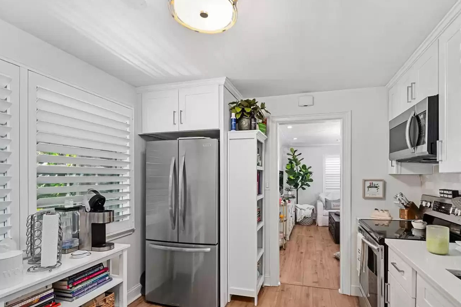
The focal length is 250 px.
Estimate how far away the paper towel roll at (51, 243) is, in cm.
149.3
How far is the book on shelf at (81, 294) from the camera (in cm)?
157.5
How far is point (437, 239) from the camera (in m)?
1.483
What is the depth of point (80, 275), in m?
1.623
